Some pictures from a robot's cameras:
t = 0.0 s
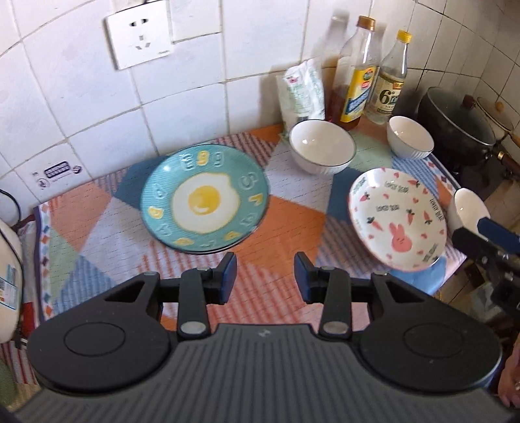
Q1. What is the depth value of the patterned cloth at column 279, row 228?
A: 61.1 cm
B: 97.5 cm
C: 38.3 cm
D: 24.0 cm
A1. C

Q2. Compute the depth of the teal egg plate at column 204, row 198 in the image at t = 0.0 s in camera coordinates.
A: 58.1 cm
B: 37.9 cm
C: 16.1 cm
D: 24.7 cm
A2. B

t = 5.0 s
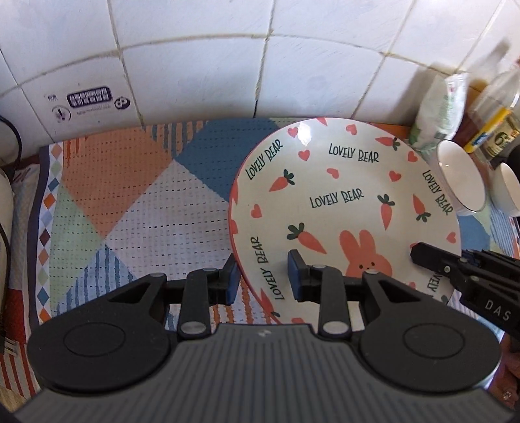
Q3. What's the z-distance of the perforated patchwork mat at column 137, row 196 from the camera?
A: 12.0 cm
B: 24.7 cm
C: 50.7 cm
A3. B

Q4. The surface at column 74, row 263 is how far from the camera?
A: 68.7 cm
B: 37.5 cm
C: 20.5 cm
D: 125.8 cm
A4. C

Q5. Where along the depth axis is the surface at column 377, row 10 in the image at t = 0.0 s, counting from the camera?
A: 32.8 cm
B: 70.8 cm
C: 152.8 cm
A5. A

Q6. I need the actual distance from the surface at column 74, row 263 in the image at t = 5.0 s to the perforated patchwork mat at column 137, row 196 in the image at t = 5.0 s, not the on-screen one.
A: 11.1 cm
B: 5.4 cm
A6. A

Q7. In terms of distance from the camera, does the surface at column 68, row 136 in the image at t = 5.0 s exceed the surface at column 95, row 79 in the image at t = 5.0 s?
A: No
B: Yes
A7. B

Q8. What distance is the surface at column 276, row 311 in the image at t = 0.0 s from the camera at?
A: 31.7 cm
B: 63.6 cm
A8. A

